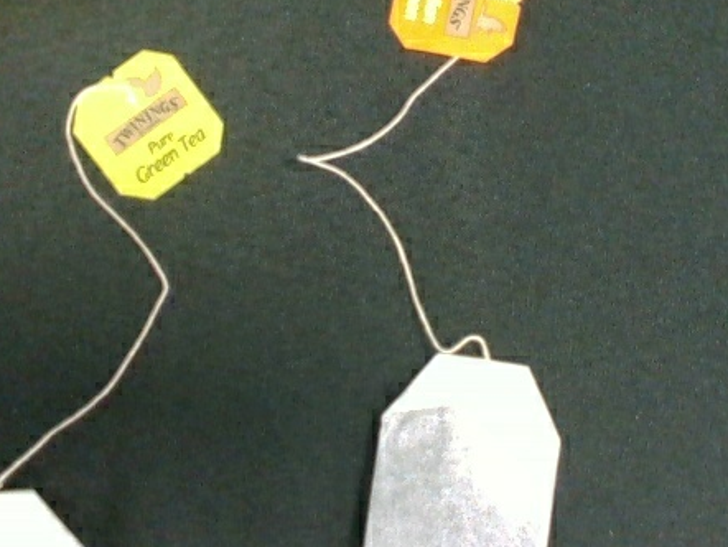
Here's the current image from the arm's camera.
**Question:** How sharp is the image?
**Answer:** It is a bit soft and grainy, though the larger printed words can still be read.

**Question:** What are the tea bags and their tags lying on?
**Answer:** They are lying on a dark, nearly black surface.

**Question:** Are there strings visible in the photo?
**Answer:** Yes, there are.

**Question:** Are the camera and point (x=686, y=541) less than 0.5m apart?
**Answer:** Yes

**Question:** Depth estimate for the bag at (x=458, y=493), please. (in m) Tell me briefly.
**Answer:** Estimated at 0.218m.

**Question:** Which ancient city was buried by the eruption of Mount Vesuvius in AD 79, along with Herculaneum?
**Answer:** Pompeii

